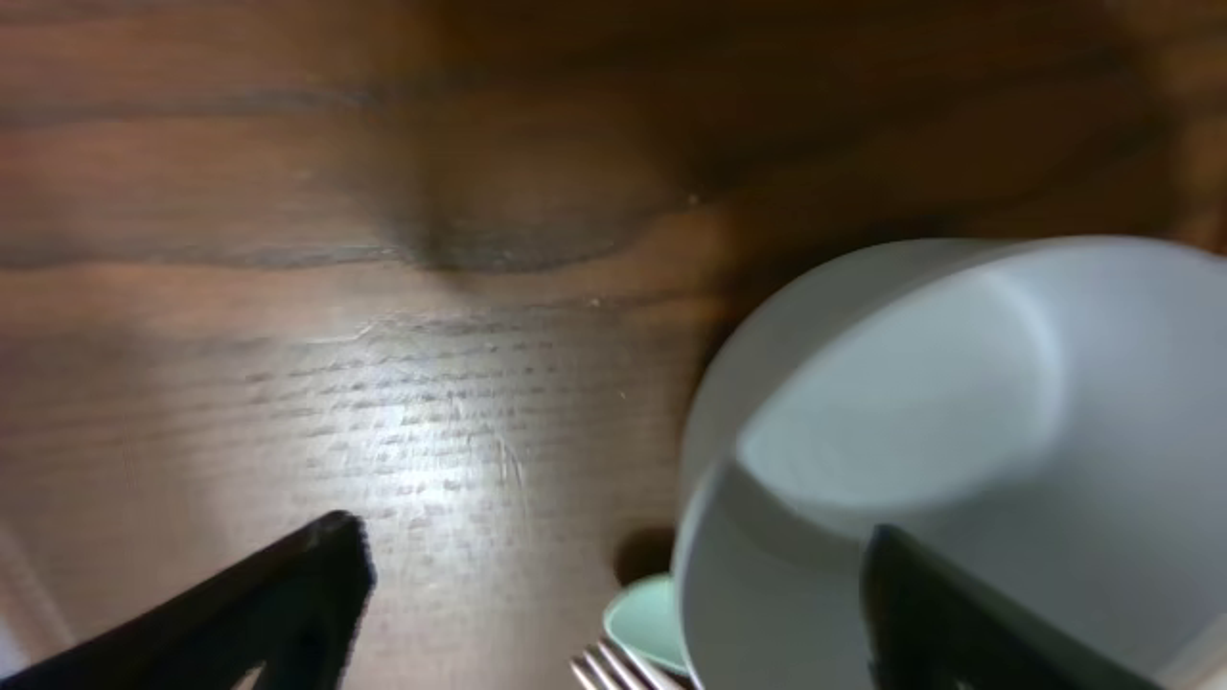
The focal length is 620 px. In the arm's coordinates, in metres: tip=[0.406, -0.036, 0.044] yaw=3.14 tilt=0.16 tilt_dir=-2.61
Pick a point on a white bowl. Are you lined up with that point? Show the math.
White bowl: at (965, 391)
Spot straight below the gripper: (576, 412)
Gap right in the picture ≈ 0.097 m
Gap up in the picture ≈ 0.001 m
Picture right, in the arm's axes = (cos(yaw), sin(yaw)) = (cos(3.14), sin(3.14)) = (-1.000, 0.002)
Picture up, in the arm's axes = (-sin(yaw), cos(yaw)) = (-0.002, -1.000)
Move = gap right · picture right + gap up · picture up = 0.097 · (-1.000, 0.002) + 0.001 · (-0.002, -1.000) = (-0.097, -0.001) m
Target = tip + move = (0.406, -0.036) + (-0.097, -0.001) = (0.309, -0.037) m
Length of the move = √((-0.097)² + (-0.001)²) = 0.097 m
Lined up (within 0.02 m)? 0.097 ≥ 0.02, so no
